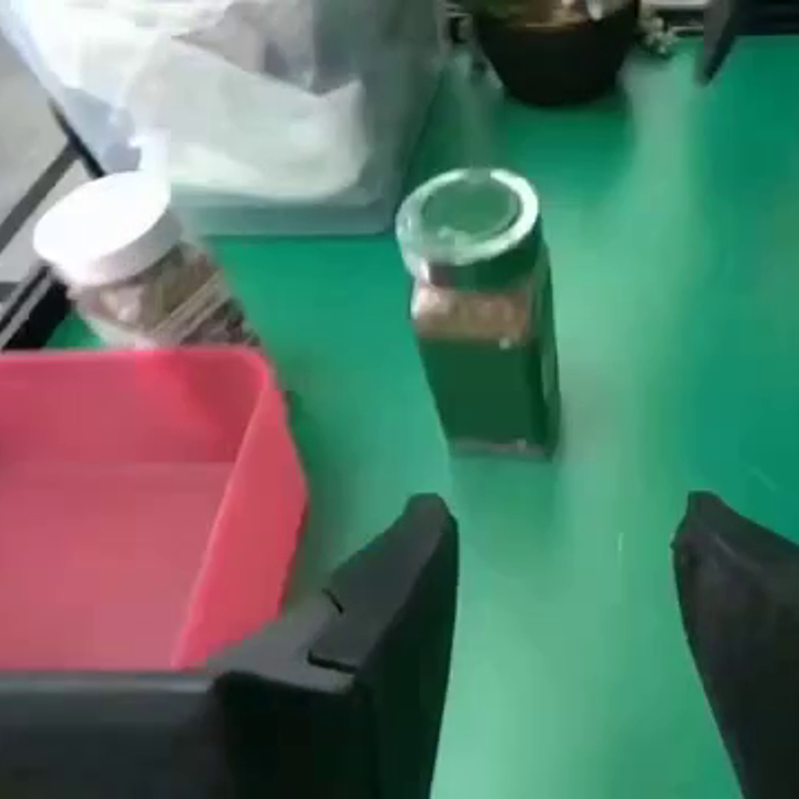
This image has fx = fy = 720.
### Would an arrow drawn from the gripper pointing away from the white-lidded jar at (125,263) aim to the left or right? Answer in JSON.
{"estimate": "right"}

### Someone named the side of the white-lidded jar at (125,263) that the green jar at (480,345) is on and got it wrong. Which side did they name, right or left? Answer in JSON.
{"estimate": "left"}

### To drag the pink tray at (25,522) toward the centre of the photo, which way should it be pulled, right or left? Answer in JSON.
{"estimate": "right"}

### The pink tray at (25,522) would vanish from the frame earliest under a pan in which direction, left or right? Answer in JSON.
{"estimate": "right"}

